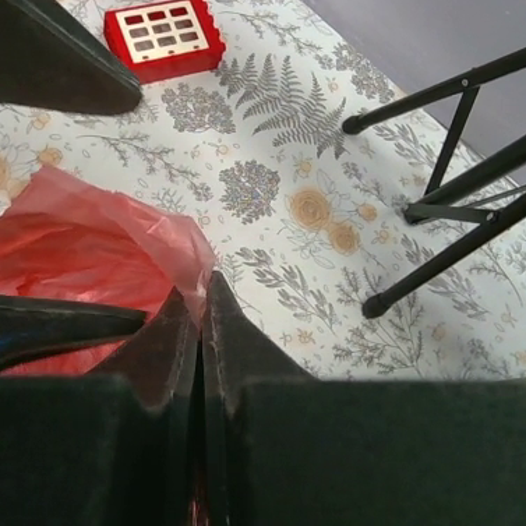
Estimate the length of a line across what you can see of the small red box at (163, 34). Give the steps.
Physical size: about 6.9 cm
Edges: (158, 3), (171, 77)
Size in pixels = sqrt((171 - 158)^2 + (77 - 3)^2) = 75 px
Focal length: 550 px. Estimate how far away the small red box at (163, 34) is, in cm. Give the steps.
Distance from the camera = focal length * physical size / size in pixels = 550 * 6.9 / 75 = 50.6 cm
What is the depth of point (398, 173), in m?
0.54
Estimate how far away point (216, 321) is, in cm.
10.5
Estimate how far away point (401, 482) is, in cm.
3.0
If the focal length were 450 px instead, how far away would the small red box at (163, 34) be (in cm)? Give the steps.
Distance from the camera = focal length * physical size / size in pixels = 450 * 6.9 / 75 = 41.4 cm
